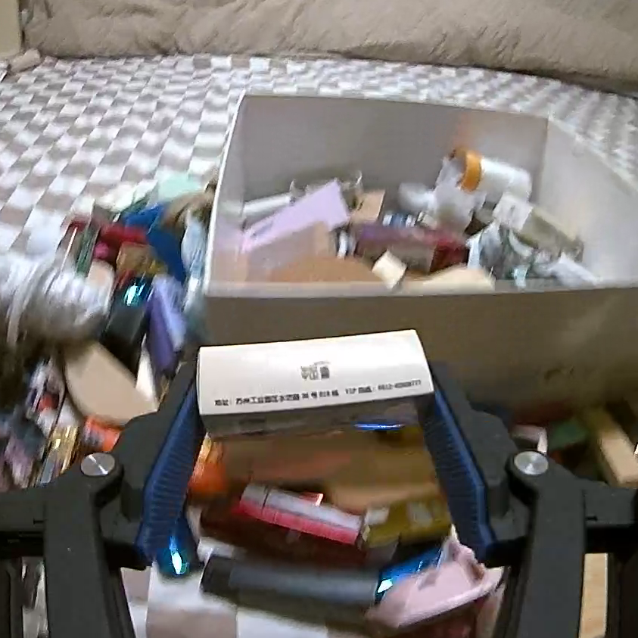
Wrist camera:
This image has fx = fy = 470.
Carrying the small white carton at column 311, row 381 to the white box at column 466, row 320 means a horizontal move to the right in the frame.
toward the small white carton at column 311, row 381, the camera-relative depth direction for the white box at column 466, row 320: closer
